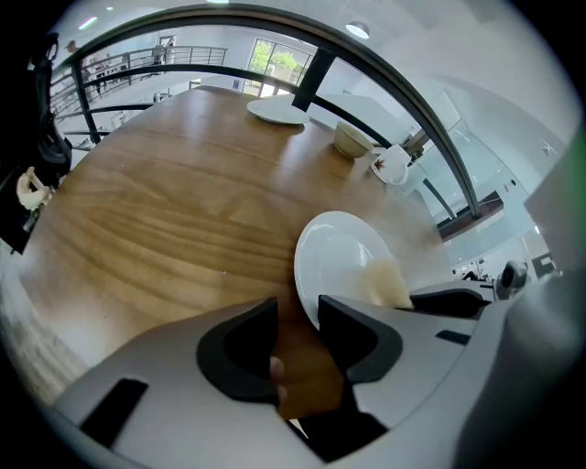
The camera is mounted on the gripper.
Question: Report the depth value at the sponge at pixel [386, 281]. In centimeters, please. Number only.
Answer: 11.8

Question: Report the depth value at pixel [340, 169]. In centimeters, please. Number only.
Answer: 25.1

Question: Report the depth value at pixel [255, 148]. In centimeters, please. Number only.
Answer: 18.1

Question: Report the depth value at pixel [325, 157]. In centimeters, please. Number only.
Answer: 25.0

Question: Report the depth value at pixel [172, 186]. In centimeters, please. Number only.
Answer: 11.1

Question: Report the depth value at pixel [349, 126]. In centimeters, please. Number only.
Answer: 29.1

